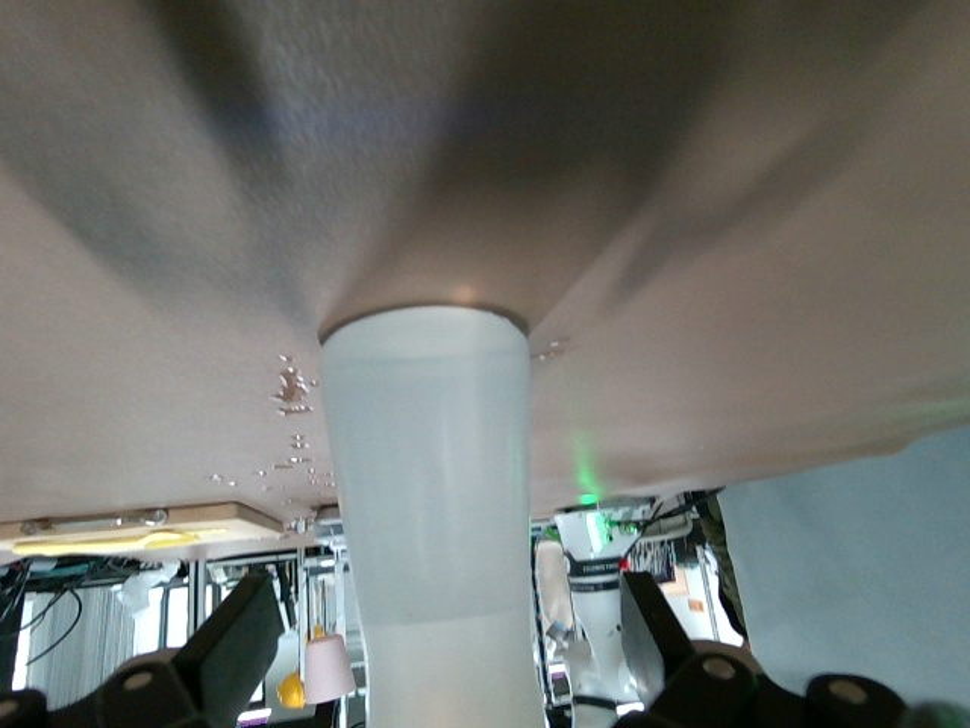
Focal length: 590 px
<question>sideways offset the bottle at [432, 501] vs gripper
Answer in meters.</question>
<answer>left: 0.006m</answer>
<question>My hand camera: how far up or down to the bottle at [432, 501] from my aim in meters?</question>
<answer>up: 0.019m</answer>
<question>By how much should the gripper move forward to bring its tips level with the bottle at [432, 501] in meters?</question>
<answer>roughly 0.011m</answer>
